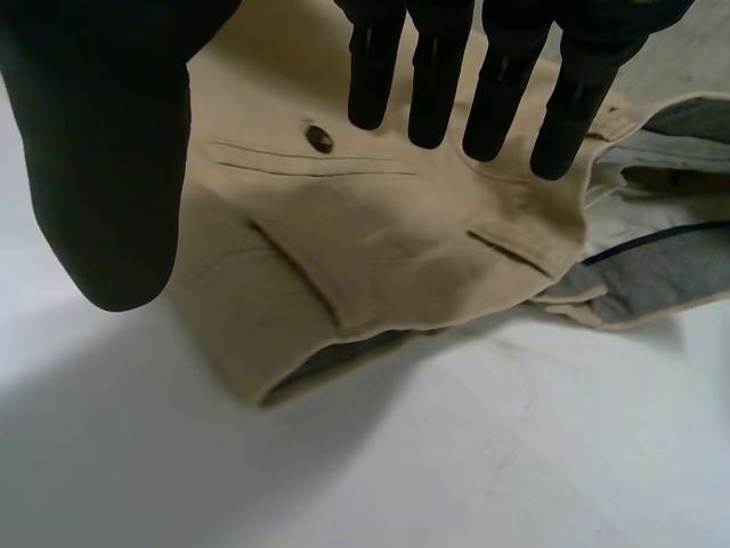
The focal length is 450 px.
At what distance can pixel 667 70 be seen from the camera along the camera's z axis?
0.533 m

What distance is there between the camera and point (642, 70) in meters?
0.545

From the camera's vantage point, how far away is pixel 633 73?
551 mm
